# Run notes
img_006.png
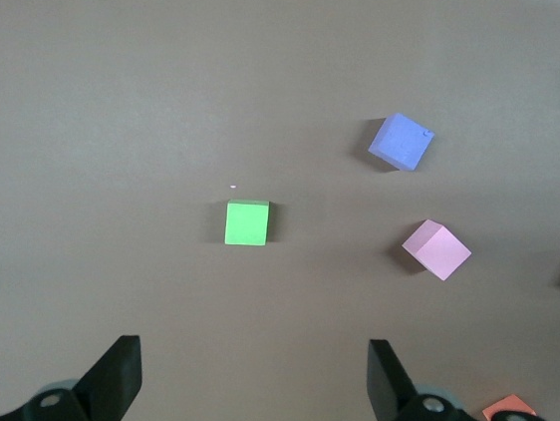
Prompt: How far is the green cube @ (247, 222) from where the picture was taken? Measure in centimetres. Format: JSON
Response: {"answer_cm": 56.1}

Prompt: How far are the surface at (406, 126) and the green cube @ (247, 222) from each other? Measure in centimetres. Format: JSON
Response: {"answer_cm": 26.9}

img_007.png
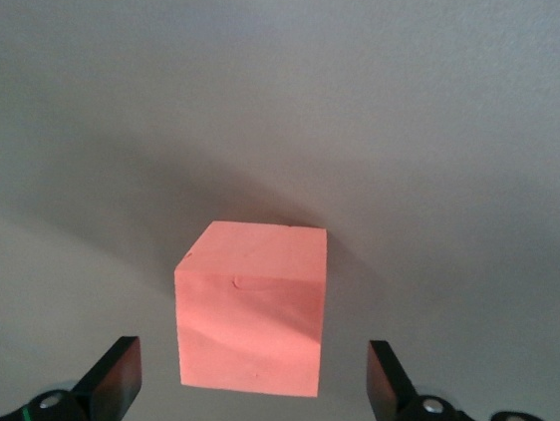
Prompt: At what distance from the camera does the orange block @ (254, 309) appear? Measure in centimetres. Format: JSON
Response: {"answer_cm": 15.3}

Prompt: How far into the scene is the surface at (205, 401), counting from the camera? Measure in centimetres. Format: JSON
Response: {"answer_cm": 27.3}

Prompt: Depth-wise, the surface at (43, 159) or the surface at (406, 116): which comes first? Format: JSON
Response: {"answer": "surface at (406, 116)"}

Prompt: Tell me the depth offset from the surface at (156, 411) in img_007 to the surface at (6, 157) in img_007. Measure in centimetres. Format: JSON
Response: {"answer_cm": -7.7}

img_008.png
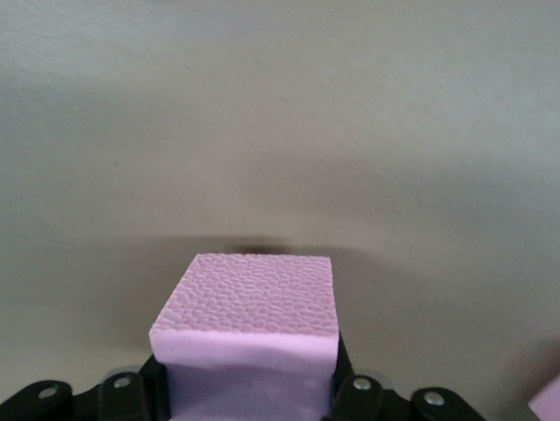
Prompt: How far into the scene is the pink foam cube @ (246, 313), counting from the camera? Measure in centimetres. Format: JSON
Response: {"answer_cm": 12.5}

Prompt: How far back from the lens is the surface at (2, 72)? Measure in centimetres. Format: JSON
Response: {"answer_cm": 18.0}

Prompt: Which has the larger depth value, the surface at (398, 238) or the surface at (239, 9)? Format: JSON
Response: {"answer": "surface at (398, 238)"}

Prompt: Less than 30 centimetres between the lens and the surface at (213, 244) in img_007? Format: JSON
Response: {"answer": true}

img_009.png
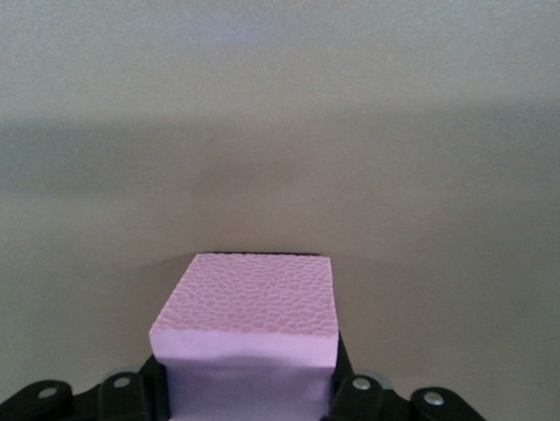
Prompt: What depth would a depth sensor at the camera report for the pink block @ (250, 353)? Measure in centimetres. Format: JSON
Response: {"answer_cm": 11.4}

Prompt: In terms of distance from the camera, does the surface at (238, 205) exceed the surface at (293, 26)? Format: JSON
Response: {"answer": true}

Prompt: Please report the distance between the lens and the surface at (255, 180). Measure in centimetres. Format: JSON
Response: {"answer_cm": 16.3}

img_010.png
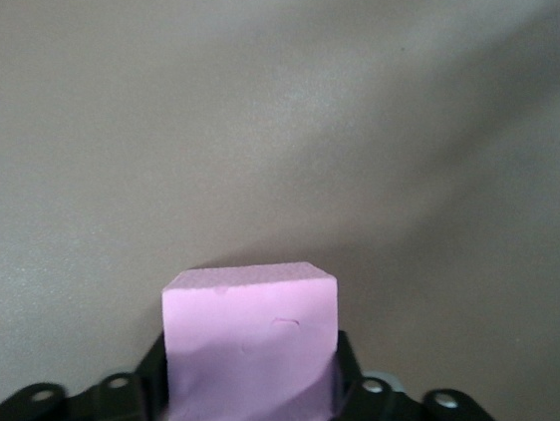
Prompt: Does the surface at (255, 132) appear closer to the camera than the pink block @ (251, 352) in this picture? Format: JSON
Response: {"answer": false}

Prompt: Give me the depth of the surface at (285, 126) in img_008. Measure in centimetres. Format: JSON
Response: {"answer_cm": 19.2}

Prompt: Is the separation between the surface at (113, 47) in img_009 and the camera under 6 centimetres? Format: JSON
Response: {"answer": false}

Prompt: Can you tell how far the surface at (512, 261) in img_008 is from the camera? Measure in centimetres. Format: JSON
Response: {"answer_cm": 21.5}

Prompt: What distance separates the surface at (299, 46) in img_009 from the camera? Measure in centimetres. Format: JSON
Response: {"answer_cm": 14.4}

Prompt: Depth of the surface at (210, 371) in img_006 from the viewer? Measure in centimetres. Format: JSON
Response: {"answer_cm": 64.9}

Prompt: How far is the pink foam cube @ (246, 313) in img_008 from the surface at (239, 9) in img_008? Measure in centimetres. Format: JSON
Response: {"answer_cm": 13.7}

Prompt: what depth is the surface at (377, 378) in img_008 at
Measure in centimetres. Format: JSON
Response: {"answer_cm": 22.9}

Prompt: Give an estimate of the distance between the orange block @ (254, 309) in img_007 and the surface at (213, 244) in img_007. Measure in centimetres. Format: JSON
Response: {"answer_cm": 3.9}

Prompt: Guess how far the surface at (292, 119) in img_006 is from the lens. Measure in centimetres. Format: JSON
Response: {"answer_cm": 60.6}

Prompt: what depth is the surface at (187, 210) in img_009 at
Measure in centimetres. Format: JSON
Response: {"answer_cm": 16.8}

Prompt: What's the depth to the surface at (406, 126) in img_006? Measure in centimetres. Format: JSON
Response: {"answer_cm": 55.6}

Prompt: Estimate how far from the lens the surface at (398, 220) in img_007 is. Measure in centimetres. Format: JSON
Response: {"answer_cm": 19.4}

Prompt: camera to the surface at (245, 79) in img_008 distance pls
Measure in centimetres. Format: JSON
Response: {"answer_cm": 18.6}

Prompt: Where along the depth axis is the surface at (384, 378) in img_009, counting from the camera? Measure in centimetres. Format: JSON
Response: {"answer_cm": 19.5}

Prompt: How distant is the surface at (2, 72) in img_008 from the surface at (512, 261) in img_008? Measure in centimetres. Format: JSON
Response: {"answer_cm": 28.0}

